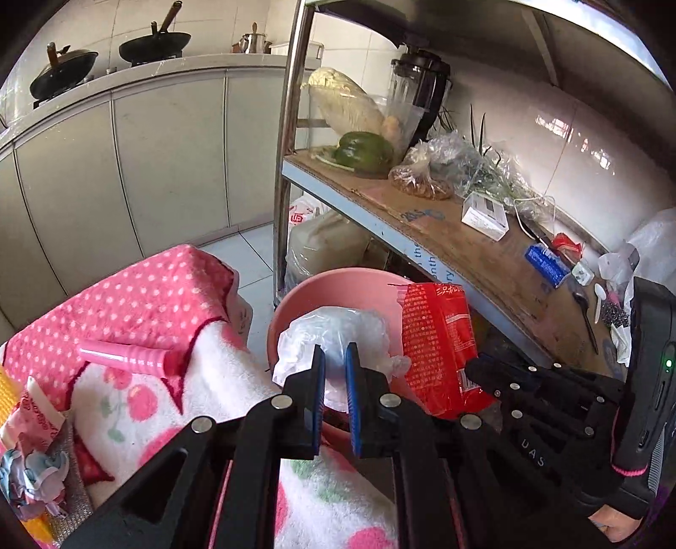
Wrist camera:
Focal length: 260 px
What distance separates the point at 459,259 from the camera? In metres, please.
0.291 metres
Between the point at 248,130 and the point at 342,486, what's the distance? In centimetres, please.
102.7 centimetres
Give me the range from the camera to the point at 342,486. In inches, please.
5.1 inches
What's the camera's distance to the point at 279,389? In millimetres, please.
180 millimetres
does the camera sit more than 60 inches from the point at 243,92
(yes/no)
No
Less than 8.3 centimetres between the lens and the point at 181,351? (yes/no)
No
